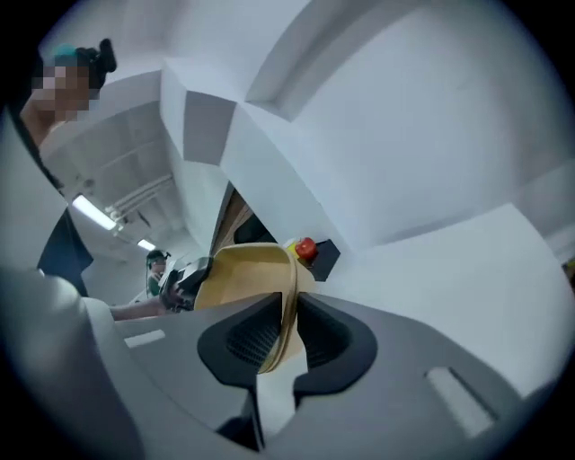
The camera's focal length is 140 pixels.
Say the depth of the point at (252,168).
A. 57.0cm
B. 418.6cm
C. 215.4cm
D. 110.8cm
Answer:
A
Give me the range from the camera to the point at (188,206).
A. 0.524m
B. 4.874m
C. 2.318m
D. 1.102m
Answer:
C
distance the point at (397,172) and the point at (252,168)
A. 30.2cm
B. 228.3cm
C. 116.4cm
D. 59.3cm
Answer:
D
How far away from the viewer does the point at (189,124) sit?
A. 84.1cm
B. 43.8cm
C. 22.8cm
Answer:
B
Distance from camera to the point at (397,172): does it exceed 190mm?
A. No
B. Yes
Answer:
B
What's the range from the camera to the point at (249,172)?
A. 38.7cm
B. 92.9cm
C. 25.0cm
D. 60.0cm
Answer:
D
